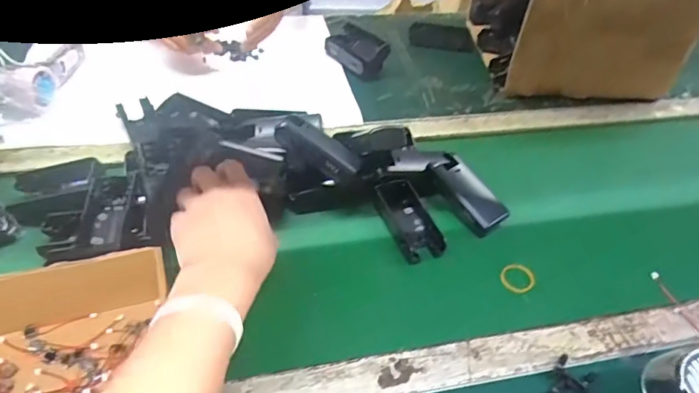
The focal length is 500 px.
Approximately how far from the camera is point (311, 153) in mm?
567

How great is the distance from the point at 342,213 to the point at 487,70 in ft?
1.275

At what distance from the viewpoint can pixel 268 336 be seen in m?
0.558

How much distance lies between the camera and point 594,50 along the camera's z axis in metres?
0.739

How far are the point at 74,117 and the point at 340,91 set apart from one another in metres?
0.364

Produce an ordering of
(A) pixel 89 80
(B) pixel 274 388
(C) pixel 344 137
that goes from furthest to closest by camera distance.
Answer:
(A) pixel 89 80 → (C) pixel 344 137 → (B) pixel 274 388

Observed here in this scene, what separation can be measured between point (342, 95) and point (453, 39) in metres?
0.236

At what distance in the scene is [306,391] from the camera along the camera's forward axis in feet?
1.430

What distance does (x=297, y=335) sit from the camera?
0.568m

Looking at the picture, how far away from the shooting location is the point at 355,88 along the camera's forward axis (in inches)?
30.34

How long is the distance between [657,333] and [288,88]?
0.557 meters

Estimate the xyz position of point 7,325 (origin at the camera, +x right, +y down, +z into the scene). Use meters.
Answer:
(-0.311, 0.117, 0.457)

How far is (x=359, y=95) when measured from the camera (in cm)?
76.1

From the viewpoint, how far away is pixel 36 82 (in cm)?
63.4

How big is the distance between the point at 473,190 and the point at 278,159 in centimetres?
22.6

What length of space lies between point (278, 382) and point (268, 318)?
13.0cm

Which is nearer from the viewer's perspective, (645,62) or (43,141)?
(43,141)

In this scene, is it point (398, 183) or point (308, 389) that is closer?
point (308, 389)

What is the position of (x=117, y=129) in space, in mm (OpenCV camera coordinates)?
(-302, -88, 656)

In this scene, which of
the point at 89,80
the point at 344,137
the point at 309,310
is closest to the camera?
the point at 309,310

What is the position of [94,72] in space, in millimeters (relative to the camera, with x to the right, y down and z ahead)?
(-363, -177, 717)

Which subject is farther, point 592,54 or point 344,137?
point 592,54

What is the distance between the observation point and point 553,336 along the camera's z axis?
492 mm
